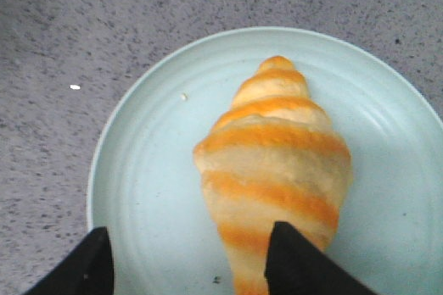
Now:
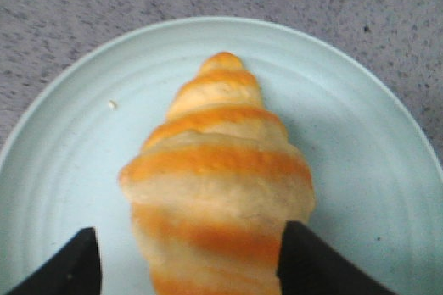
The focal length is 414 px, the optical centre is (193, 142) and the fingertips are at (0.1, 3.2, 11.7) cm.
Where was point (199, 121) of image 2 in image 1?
[261, 107]
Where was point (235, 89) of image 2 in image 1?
[289, 84]
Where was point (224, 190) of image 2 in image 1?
[283, 159]
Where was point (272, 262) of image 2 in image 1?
[320, 217]
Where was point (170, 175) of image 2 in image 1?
[240, 147]
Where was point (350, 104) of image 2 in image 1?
[384, 102]
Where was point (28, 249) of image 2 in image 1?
[119, 206]
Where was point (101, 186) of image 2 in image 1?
[175, 160]
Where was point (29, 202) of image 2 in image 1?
[120, 170]
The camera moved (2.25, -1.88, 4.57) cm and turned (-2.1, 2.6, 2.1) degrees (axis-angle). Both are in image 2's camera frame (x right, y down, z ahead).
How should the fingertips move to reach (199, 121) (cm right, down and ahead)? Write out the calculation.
In image 1: (261, 107)
Lens distortion: small
With the camera's turn undone = (261, 107) rotated by (2.1, -2.6, -2.1) degrees = (240, 90)
Shift in x = 240 − 199 = 41 px
Pixels from centre = 240 − 193 = 47 px
Depth = (focal length × move right − pixels from centre × move ahead) ÷ shift = (414 × 2.25 − 47 × 4.57) ÷ 41 = (931.5 − 214.79) ÷ 41 = 716.71 ÷ 41 = 17.5 cm
Right of the camera = (x − centre x) × depth ÷ focal length = (199 − 193) × 17.5 ÷ 414 = 0.3 cm
Down from the camera = (y − centre y) × depth ÷ focal length = (121 − 142) × 17.5 ÷ 414 = -0.9 cm
From the fingertips = (right, down, depth) − fingertips = (0.3, -0.9, 17.5) − (0.1, 3.2, 11.7) = (0.2, -4.1, 5.8) cm
If I closed now, would that point be between the fingertips? no
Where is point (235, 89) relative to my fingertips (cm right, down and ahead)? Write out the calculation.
In image 1: (289, 84)
Lens distortion: small
With the camera's turn undone = (289, 84) rotated by (2.1, -2.6, -2.1) degrees = (267, 66)
Shift in x = 267 − 235 = 32 px
Pixels from centre = 267 − 193 = 74 px
Depth = (focal length × move right − pixels from centre × move ahead) ÷ shift = (414 × 2.25 − 74 × 4.57) ÷ 32 = (931.5 − 338.18) ÷ 32 = 593.32 ÷ 32 = 18.5 cm
Right of the camera = (x − centre x) × depth ÷ focal length = (235 − 193) × 18.5 ÷ 414 = 1.9 cm
Down from the camera = (y − centre y) × depth ÷ focal length = (89 − 142) × 18.5 ÷ 414 = -2.4 cm
From the fingertips = (right, down, depth) − fingertips = (1.9, -2.4, 18.5) − (0.1, 3.2, 11.7) = (1.8, -5.6, 6.8) cm
If I closed now, would that point be between the fingertips? no
